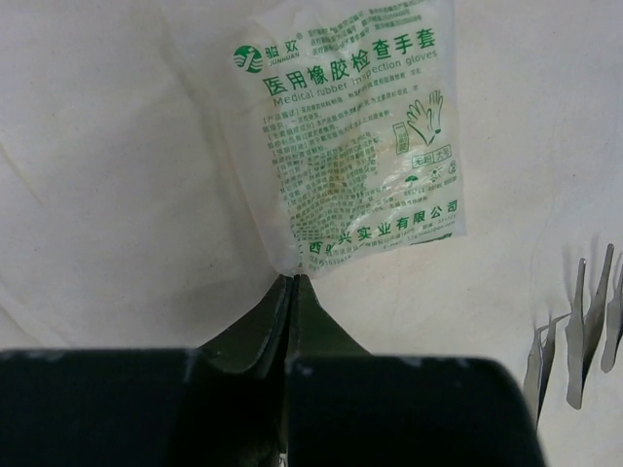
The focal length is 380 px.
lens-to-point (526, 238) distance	19.9 cm
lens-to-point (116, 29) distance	10.8 cm
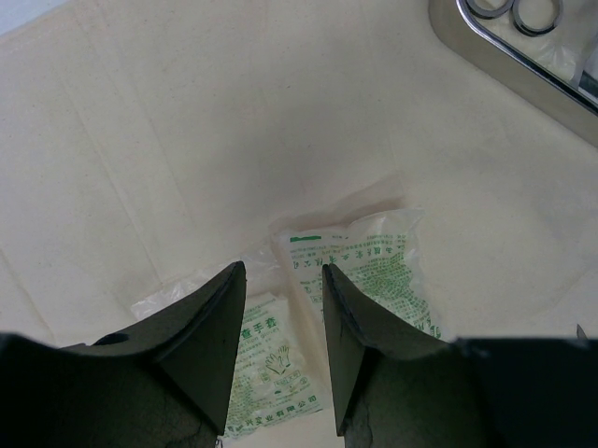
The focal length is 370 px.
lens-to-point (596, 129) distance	23.1 cm
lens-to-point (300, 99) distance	21.6 cm
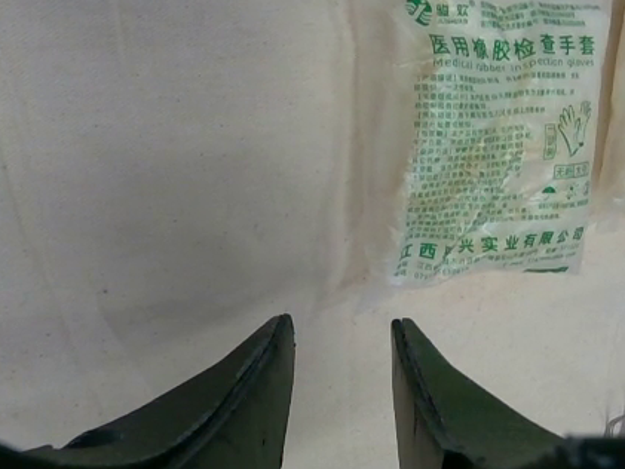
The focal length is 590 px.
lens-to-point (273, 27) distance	15.8 cm
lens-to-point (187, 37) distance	15.2 cm
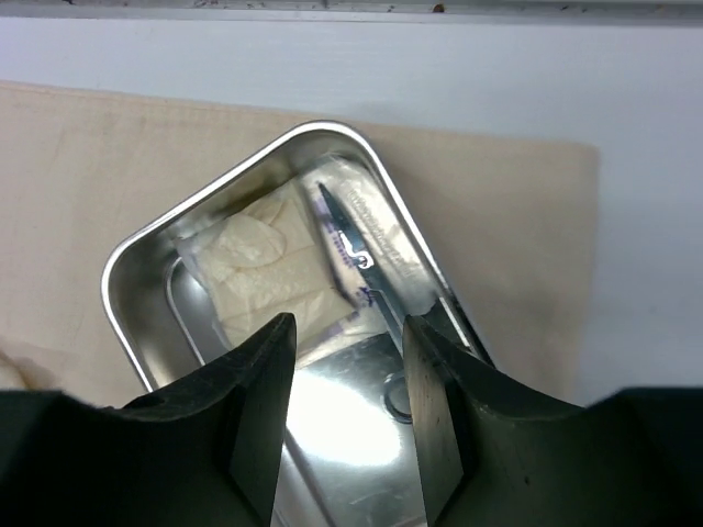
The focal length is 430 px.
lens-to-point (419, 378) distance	11.4 cm
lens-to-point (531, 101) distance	22.2 cm
